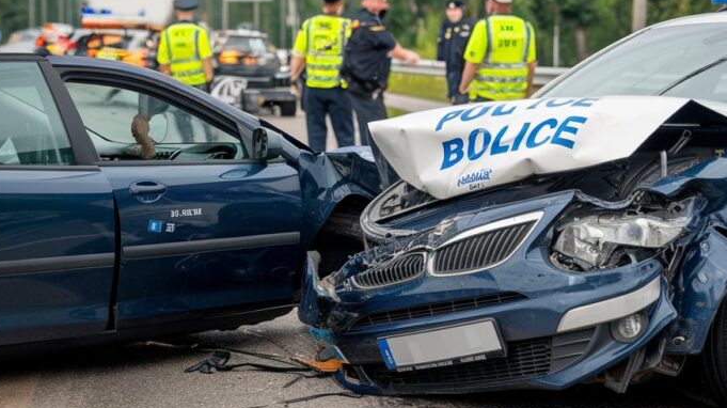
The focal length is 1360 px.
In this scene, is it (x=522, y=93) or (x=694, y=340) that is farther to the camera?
(x=522, y=93)

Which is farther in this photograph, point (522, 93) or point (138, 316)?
point (522, 93)

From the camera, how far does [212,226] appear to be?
589 cm

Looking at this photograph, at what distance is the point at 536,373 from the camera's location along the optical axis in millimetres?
4736

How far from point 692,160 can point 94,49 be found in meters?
19.7

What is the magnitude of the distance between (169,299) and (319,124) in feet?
23.7

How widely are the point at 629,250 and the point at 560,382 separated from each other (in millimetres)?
521

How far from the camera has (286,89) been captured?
24663 millimetres

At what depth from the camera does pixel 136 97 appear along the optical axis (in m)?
6.43

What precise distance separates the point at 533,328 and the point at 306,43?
862cm

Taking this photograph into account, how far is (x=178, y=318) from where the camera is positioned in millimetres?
5856

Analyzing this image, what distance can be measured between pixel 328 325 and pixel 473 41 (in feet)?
23.9

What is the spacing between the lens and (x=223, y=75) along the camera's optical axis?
24.1 meters

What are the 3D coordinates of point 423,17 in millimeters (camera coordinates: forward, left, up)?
(67930, -2999, 9346)

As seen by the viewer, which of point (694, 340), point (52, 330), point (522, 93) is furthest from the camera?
point (522, 93)

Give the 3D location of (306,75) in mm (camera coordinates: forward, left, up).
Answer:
(12973, 541, 1230)

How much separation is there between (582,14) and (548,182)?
36.6 metres

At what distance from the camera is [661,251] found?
15.5 ft

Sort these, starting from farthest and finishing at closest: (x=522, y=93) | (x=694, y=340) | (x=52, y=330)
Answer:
(x=522, y=93), (x=52, y=330), (x=694, y=340)

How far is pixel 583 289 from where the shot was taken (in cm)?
460

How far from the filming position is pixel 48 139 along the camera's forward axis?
5652 millimetres

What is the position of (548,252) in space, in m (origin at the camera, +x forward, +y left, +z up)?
(4.71, -0.64, -0.17)

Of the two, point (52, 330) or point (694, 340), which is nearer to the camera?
point (694, 340)
